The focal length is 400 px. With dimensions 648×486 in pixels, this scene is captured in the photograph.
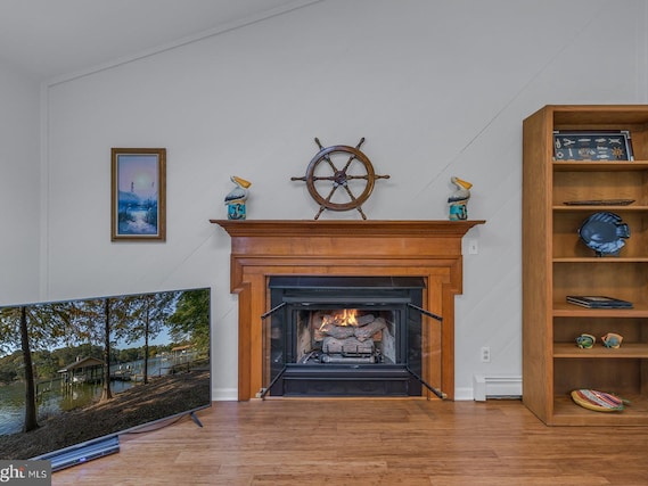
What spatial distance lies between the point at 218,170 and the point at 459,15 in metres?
1.97

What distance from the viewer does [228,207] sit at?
105 inches

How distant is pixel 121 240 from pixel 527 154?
281 cm

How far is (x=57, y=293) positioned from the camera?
2.79 meters

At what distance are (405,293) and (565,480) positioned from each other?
1.31 metres

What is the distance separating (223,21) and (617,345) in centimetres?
332

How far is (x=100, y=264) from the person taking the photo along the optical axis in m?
2.78

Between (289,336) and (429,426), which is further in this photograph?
(289,336)

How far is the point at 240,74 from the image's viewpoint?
273cm

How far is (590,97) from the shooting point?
2648 millimetres

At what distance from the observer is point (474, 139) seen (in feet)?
8.78

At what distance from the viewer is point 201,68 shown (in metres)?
2.74

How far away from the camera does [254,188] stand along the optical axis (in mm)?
2742

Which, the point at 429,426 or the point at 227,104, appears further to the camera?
the point at 227,104

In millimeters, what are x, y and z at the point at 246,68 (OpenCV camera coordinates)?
(-529, -1196, 2731)

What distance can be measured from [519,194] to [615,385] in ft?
4.79

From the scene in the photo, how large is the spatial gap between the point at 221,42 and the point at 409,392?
2.73 m

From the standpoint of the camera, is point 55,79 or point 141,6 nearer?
point 141,6

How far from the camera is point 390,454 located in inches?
78.9

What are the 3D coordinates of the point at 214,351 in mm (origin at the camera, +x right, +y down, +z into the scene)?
(-753, 749, 2760)

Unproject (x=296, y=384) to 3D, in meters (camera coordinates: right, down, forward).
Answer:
(-0.19, 0.98, 2.75)
